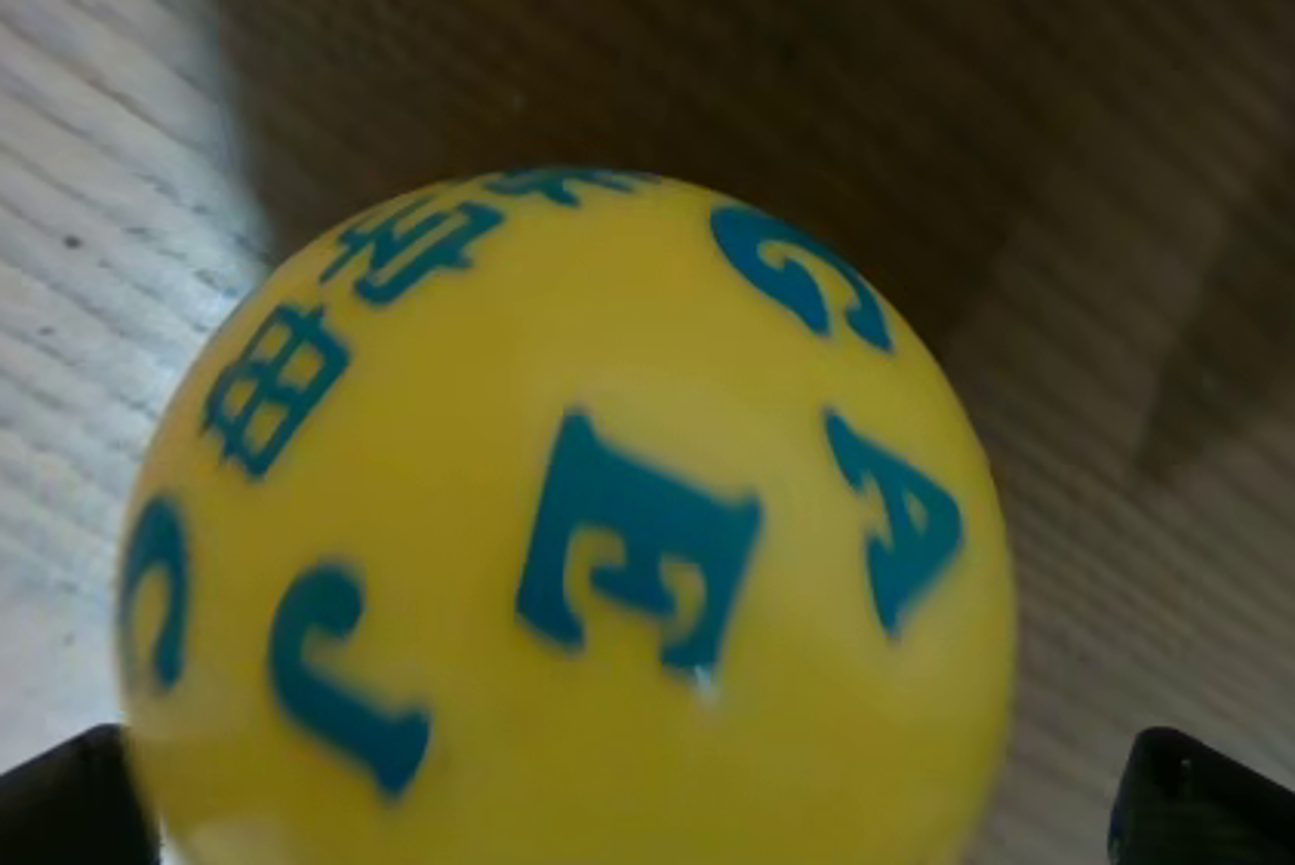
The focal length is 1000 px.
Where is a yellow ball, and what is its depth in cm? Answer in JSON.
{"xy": [567, 598], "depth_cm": 5.1}
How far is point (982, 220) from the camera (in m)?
0.10
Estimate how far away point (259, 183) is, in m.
0.10
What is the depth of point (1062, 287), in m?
0.10
